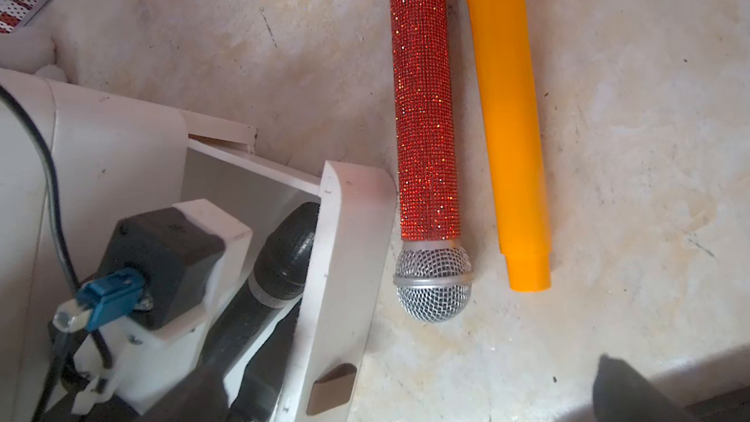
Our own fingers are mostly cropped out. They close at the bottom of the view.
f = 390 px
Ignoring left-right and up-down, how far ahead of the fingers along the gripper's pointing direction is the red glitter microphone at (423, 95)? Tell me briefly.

Close to 187 mm.

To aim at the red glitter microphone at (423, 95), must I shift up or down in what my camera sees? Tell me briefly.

Direction: up.

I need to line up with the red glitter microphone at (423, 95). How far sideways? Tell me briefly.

Estimate: 10 mm right.

